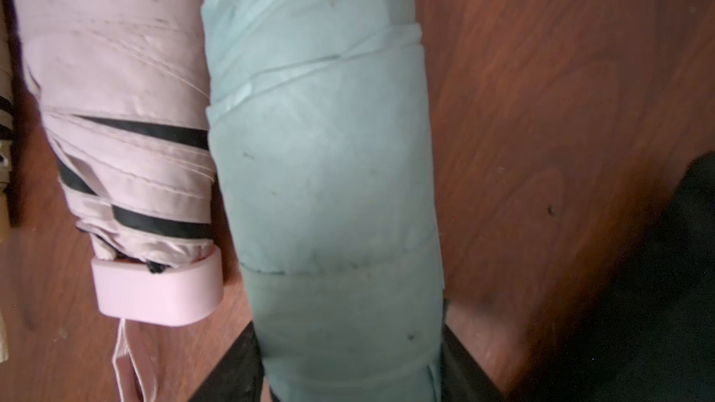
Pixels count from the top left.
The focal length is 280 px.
Distance from the claw tips to the bare mint umbrella seen at (321, 148) is estimated at 65 mm.
Relative to the gripper's fingertips, the black sleeve seen at (675, 299) is positioned 90 mm right, 25 mm up and 6 mm back.
Right now, the pink umbrella seen at (115, 82) is 109 mm from the gripper tips.
